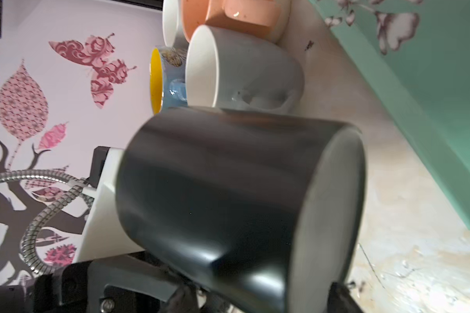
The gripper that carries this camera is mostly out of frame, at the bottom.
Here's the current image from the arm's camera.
**Question:** Estimate the sideways and vertical offset of the black mug at 241,188 from the gripper's line of sight. [m]
**Answer:** 0.004 left, then 0.036 up

**Question:** Along the approach direction, how far must the gripper still advance to reach the black mug at 241,188? [m] Leave out the unit.
**Answer:** 0.012

